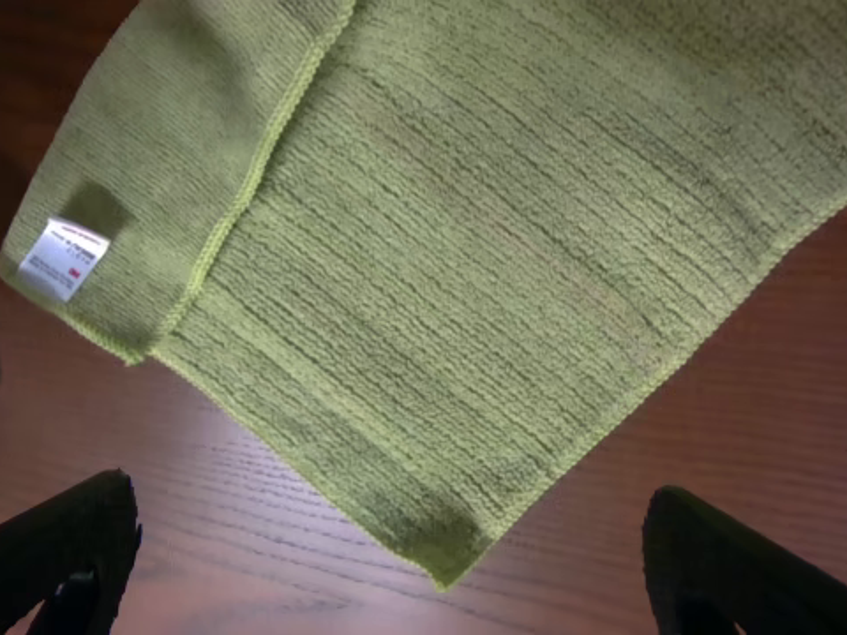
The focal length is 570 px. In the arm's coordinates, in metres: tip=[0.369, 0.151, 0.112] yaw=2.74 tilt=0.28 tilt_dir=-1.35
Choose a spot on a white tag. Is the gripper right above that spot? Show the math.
White tag: at (69, 247)
Spot straight below the gripper: (444, 342)
Offset right in the picture ≈ -0.140 m
Offset up in the picture ≈ 0.035 m
Picture right, in the arm's axes = (cos(yaw), sin(yaw)) = (cos(2.74), sin(2.74)) = (-0.920, 0.391)
Picture up, in the arm's axes = (-sin(yaw), cos(yaw)) = (-0.391, -0.920)
Move = offset right × picture right + offset up × picture up = -0.140 × (-0.920, 0.391) + 0.035 × (-0.391, -0.920) = (0.115, -0.087) m
Goal = tip + move = (0.369, 0.151) + (0.115, -0.087) = (0.484, 0.064) m
Length of the move = √(0.115² + (-0.087)²) = 0.144 m
Lined up (within 0.02 m)? 0.144 ≥ 0.02, so no
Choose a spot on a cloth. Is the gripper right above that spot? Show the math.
Cloth: at (447, 203)
Spot straight below the gripper: (444, 342)
Offset right in the picture ≈ 0.000 m
Offset up in the picture ≈ 0.052 m
Picture right, in the arm's axes = (cos(yaw), sin(yaw)) = (cos(2.74), sin(2.74)) = (-0.920, 0.391)
Picture up, in the arm's axes = (-sin(yaw), cos(yaw)) = (-0.391, -0.920)
Move = offset right × picture right + offset up × picture up = 0.000 × (-0.920, 0.391) + 0.052 × (-0.391, -0.920) = (-0.020, -0.048) m
Goal = tip + move = (0.369, 0.151) + (-0.020, -0.048) = (0.349, 0.103) m
Length of the move = √((-0.020)² + (-0.048)²) = 0.052 m
Lined up (within 0.02 m)? 0.052 ≥ 0.02, so no
